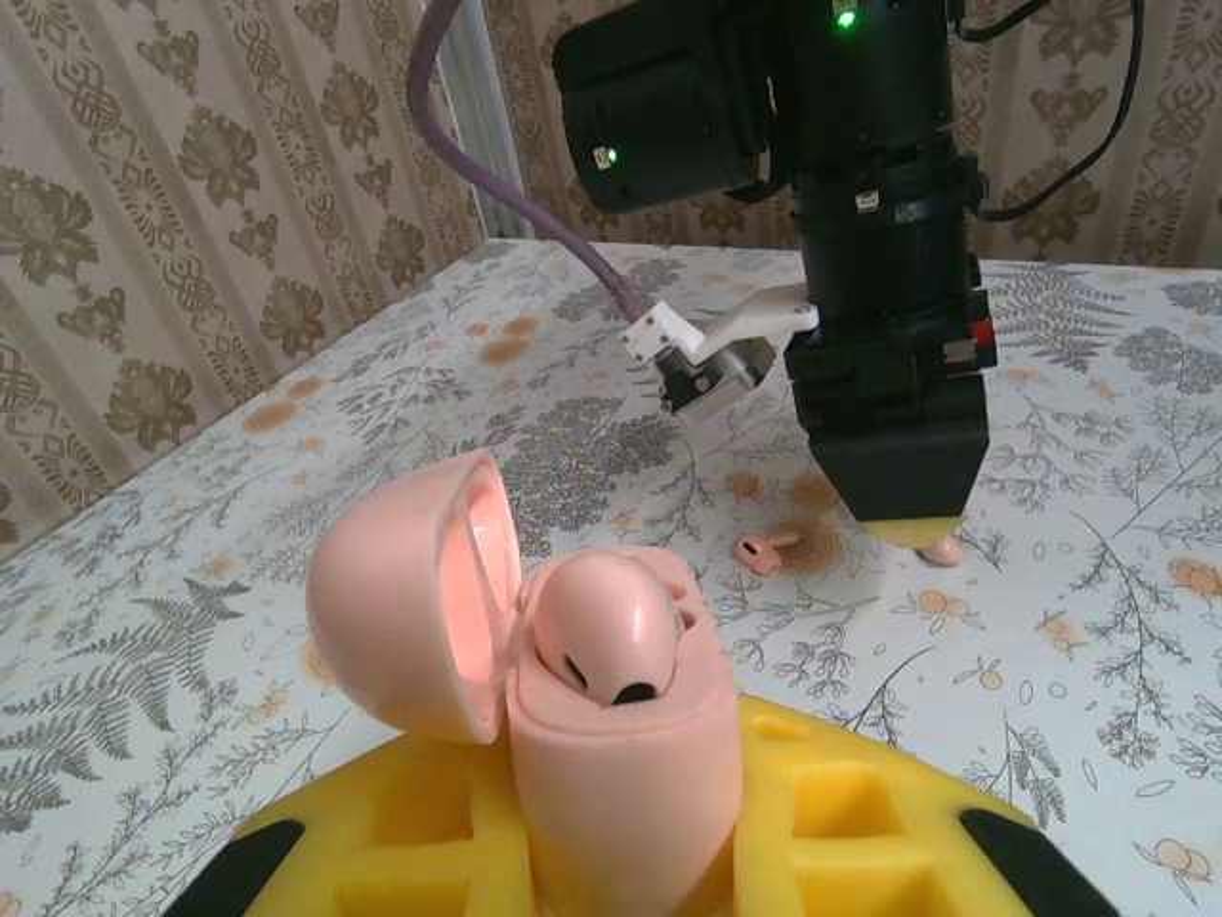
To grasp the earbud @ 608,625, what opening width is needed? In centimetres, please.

Roughly 1.3cm.

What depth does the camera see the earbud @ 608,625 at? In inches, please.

Roughly 2.4in.

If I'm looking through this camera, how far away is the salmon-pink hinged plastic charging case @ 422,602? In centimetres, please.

Roughly 5.6cm.

